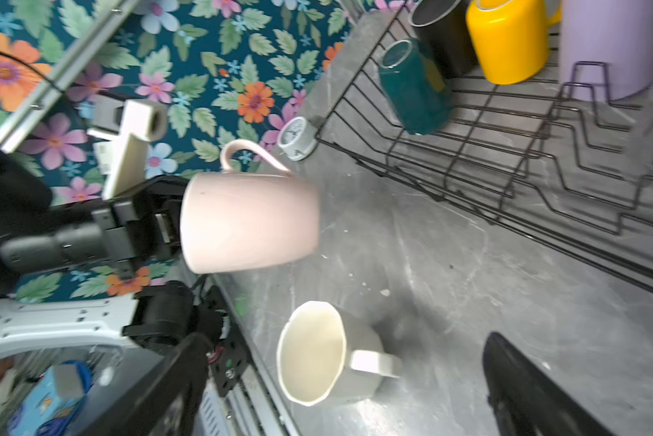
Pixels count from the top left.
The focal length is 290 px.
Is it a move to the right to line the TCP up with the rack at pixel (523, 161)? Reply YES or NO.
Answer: YES.
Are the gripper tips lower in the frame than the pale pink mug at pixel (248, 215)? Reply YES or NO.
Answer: YES.
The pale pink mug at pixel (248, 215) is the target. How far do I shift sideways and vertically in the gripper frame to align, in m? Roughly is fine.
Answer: Left by 0.07 m, down by 0.04 m.
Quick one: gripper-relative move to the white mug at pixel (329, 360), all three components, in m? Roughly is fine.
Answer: Left by 0.01 m, down by 0.23 m, forward by 0.14 m.
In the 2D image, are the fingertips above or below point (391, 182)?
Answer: Below.
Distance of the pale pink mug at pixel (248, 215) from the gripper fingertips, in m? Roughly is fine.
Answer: About 0.15 m.
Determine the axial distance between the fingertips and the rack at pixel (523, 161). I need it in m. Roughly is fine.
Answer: About 0.24 m.
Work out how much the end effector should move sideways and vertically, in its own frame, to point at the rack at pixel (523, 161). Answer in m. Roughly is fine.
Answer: Right by 0.21 m, down by 0.04 m.
